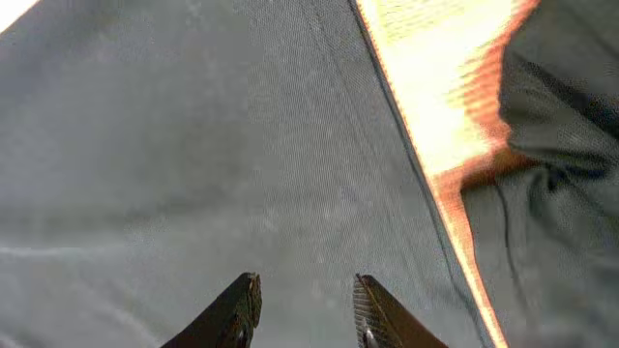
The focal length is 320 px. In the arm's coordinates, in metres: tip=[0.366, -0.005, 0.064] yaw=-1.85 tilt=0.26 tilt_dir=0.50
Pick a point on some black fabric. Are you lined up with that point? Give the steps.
Black fabric: at (545, 216)
Going straight down, the gripper lands at: (332, 205)
Error right in the image ≈ 0.095 m
Error up in the image ≈ 0.005 m (as if seen from straight overhead; perspective puts the point's pixel below the landing spot)
Image right, in the arm's axes = (cos(yaw), sin(yaw)) = (cos(-1.85), sin(-1.85)) = (-0.276, -0.961)
Image up, in the arm's axes = (-sin(yaw), cos(yaw)) = (0.961, -0.276)
Move = error right × image right + error up × image up = 0.095 × (-0.276, -0.961) + 0.005 × (0.961, -0.276) = (-0.021, -0.093) m
Goal = tip + move = (0.366, -0.005) + (-0.021, -0.093) = (0.345, -0.098) m
Distance to move = √((-0.021)² + (-0.093)²) = 0.095 m
Lined up (within 0.02 m)? 0.095 ≥ 0.02, so no
